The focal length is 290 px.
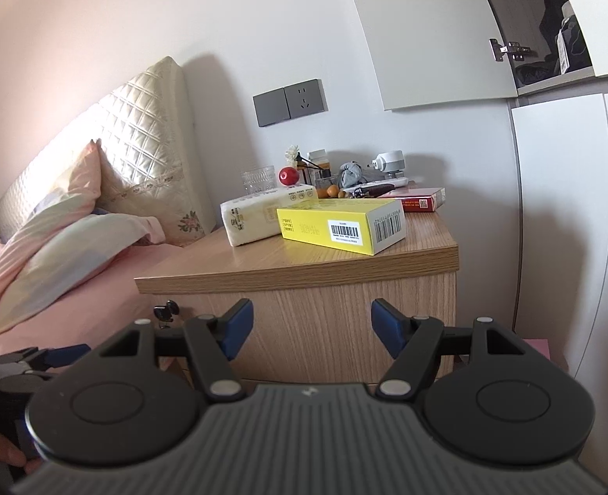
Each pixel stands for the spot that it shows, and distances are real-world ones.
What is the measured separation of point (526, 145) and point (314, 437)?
2.482 ft

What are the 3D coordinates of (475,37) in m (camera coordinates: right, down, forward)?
(0.419, -0.509, 0.478)

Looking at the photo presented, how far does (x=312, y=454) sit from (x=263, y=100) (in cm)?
78.0

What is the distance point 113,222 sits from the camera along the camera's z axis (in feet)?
1.678

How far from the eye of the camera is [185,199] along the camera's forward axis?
711mm

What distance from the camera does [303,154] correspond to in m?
0.722

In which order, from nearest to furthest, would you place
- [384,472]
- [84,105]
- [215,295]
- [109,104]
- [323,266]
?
[384,472] → [323,266] → [215,295] → [109,104] → [84,105]

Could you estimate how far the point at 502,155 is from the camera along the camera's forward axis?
1.942ft

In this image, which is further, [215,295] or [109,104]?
[109,104]

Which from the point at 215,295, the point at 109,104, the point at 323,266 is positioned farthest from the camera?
the point at 109,104

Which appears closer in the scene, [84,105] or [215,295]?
[215,295]

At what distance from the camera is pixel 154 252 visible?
62.7 centimetres

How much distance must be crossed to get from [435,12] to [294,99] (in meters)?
0.441

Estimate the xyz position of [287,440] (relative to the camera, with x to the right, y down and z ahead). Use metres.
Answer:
(-0.003, 0.036, 0.045)

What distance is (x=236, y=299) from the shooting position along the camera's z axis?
0.334 meters

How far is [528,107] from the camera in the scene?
1.479 feet

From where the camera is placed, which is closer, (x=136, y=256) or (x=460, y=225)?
(x=136, y=256)

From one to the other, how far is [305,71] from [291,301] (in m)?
0.603

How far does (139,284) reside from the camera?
0.371 meters

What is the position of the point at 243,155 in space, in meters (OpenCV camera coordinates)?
(-0.166, -0.250, 0.755)

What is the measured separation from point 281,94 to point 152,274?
1.812 feet

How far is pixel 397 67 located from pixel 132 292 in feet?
2.471

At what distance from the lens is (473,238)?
2.247 ft
